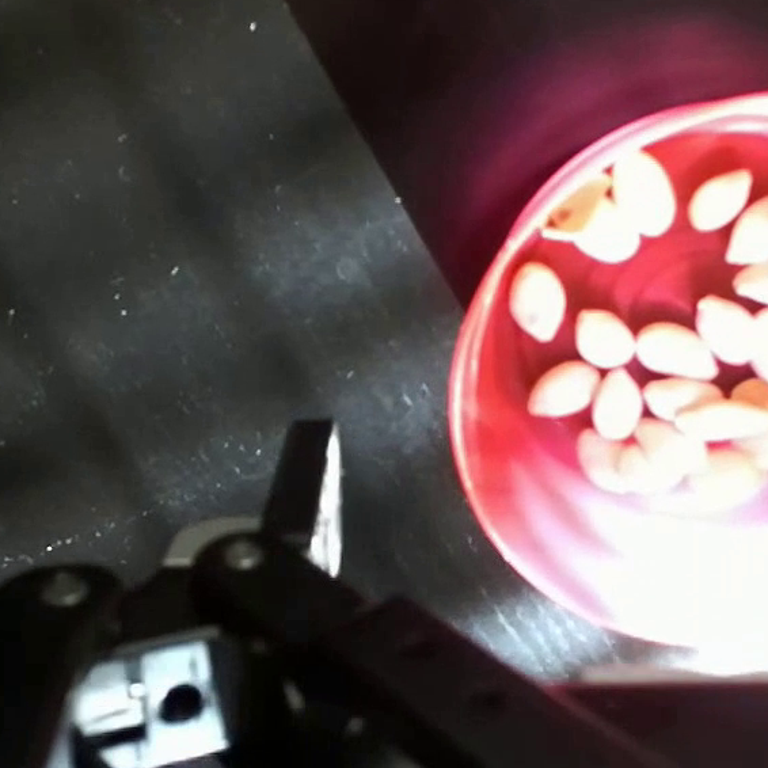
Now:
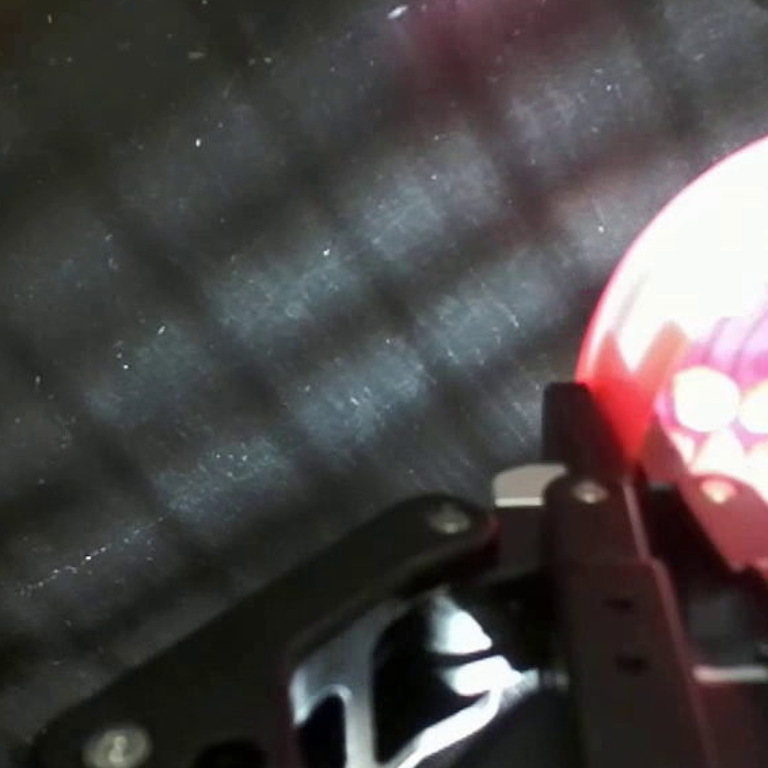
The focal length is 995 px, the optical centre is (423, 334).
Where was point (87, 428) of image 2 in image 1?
[66, 384]
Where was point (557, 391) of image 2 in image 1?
moved
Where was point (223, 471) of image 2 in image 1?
[228, 464]
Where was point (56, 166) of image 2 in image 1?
[65, 33]
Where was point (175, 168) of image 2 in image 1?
[219, 58]
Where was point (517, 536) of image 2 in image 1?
on the gripper
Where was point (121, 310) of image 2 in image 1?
[126, 237]
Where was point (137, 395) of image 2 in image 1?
[133, 351]
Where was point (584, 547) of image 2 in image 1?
on the gripper
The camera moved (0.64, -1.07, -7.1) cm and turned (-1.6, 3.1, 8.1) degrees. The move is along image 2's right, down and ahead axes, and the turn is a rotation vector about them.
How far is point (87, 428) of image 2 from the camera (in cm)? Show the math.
In image 1: (66, 384)
Lens distortion: small
Without the rotation = (66, 384) rotated by (1.6, -3.1, -8.1) degrees = (14, 412)
Shift in x = 14 − 87 = -73 px
Pixels from centre = 14 − 423 = -409 px
Depth = (focal length × move right − pixels from centre × move ahead) ÷ shift = (995 × 0.64 − (-409) × (-7.1)) ÷ (-73) = (636.8 − 2903.9) ÷ (-73) = -2267.1 ÷ (-73) = 31.1 cm
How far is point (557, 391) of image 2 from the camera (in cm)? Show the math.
In image 1: it moved, so can't triangulate
Depth by eye ≈ 16.5 cm
